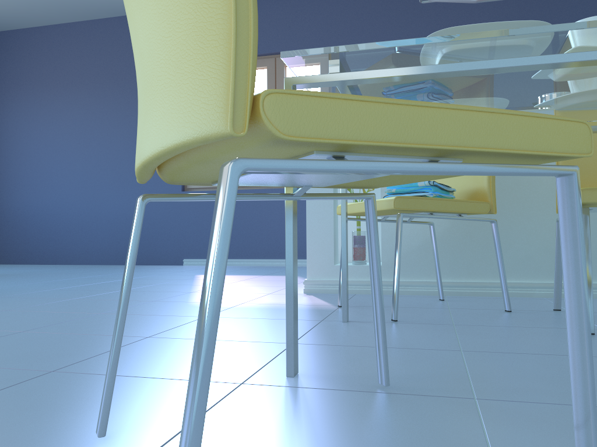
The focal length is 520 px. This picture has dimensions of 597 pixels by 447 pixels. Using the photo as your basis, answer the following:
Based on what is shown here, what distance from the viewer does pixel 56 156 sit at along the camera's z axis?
533 centimetres

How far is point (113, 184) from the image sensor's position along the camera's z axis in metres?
5.16

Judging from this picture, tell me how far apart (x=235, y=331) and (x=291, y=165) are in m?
1.09

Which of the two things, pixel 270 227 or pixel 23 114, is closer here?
pixel 270 227

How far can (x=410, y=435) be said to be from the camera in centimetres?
66

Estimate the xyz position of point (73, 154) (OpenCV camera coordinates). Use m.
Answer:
(-2.30, -0.71, 5.28)

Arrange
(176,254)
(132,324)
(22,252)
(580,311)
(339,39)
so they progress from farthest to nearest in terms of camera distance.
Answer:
(22,252) → (176,254) → (339,39) → (132,324) → (580,311)

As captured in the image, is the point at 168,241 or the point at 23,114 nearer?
the point at 168,241

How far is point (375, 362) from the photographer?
105 cm

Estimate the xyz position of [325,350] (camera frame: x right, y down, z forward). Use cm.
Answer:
(6, 29, 117)

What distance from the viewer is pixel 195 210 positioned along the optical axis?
16.2 ft

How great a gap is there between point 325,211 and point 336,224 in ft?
0.32

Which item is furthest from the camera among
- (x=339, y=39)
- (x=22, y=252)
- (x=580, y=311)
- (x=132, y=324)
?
(x=22, y=252)

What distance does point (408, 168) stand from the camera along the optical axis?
0.45 m

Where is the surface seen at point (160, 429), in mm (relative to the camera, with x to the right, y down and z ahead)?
(-185, 276, 689)

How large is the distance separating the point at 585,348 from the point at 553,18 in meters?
4.45

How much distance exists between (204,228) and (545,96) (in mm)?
4006

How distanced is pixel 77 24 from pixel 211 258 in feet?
19.0

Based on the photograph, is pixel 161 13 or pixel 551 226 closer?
pixel 161 13

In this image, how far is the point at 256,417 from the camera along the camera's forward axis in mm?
736

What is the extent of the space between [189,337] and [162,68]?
3.17 feet

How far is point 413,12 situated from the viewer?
4484 millimetres

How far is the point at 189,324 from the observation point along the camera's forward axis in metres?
1.54
